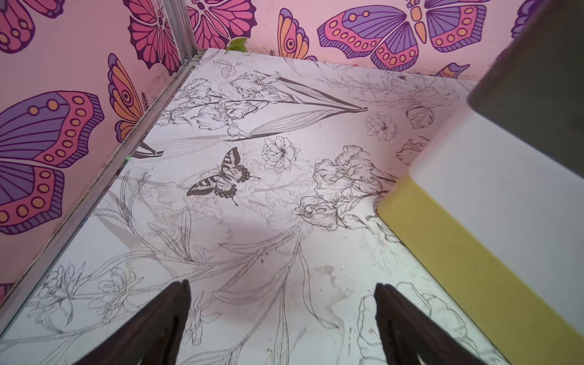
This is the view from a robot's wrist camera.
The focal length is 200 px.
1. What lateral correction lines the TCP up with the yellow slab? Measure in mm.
186 right
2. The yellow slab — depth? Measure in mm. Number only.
163
